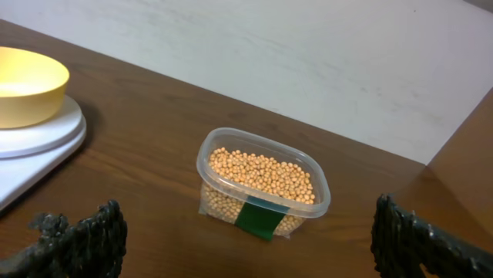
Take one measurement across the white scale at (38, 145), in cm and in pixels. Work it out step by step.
Real span ≈ 5.6 cm
Edges: (16, 128), (49, 170)
Span in pixels = √((49 - 16)² + (170 - 128)²) = 53 px
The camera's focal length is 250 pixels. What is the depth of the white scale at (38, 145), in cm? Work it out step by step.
Distance from the camera = focal length × real span / span in pixels = 250 × 5.6 / 53 = 26.4 cm
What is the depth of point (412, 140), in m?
0.655
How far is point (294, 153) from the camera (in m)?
0.349
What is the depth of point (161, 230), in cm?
26.4
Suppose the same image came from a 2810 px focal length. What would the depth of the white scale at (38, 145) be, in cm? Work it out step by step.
Distance from the camera = focal length × real span / span in pixels = 2810 × 5.6 / 53 = 296.9 cm
